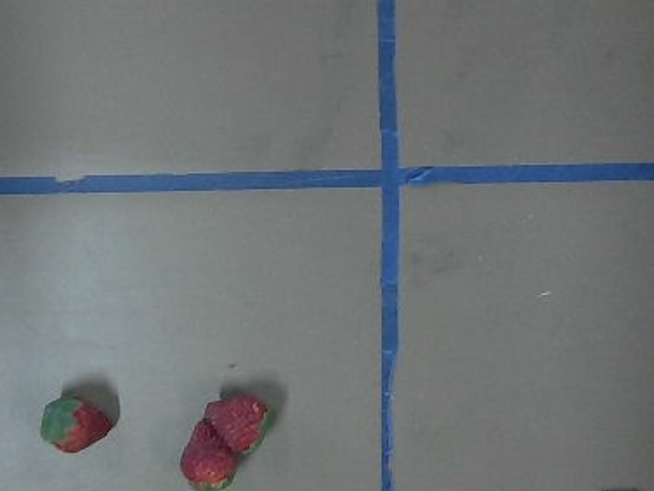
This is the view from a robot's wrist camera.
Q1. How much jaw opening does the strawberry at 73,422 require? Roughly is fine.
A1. 34 millimeters

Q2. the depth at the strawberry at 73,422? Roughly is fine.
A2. 448 millimeters

